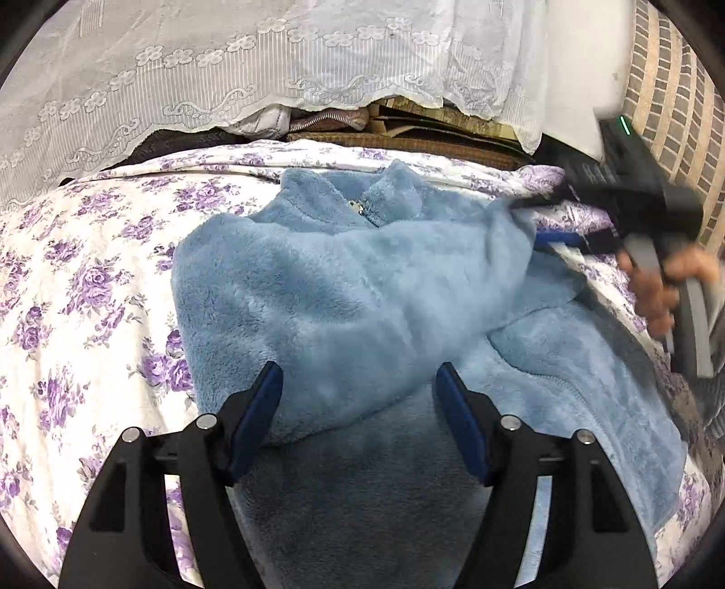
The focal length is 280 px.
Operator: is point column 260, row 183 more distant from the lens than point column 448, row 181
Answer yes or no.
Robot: no
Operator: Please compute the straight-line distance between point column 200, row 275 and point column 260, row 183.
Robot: about 18.5 cm
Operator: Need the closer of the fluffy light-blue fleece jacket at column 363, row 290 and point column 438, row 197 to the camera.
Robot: the fluffy light-blue fleece jacket at column 363, row 290
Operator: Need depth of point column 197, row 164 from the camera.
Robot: about 28.3 cm
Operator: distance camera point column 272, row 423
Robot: about 9.8 cm
